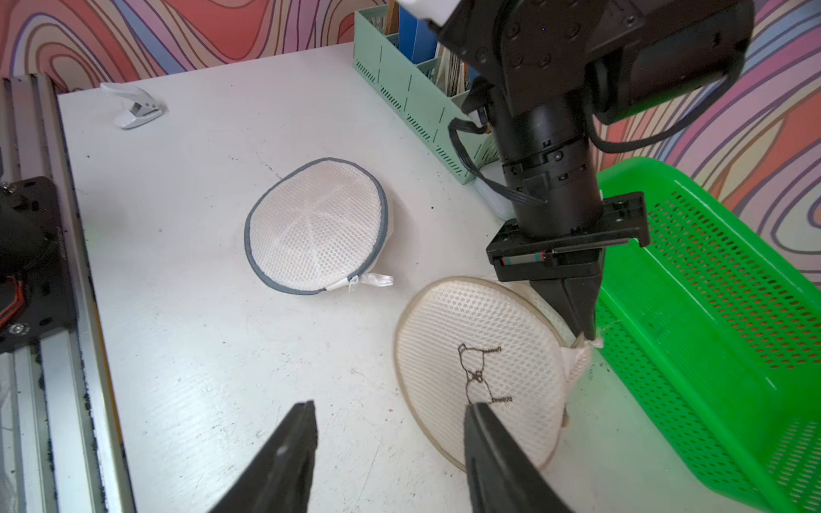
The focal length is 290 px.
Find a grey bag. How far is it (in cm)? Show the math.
Position in the image: (315, 226)
Edges: (244, 235), (388, 218)
Apparent size = √((388 − 244)² + (235 − 218)²) = 145 px
Real size ≈ 16.0 cm
Depth = focal length × real size ÷ apparent size = 290 × 16.0 ÷ 145 = 32.0 cm
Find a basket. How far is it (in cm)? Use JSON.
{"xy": [732, 275], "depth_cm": 38.8}
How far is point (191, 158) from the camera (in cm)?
40.2
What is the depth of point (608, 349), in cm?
34.5
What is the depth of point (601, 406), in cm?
34.3
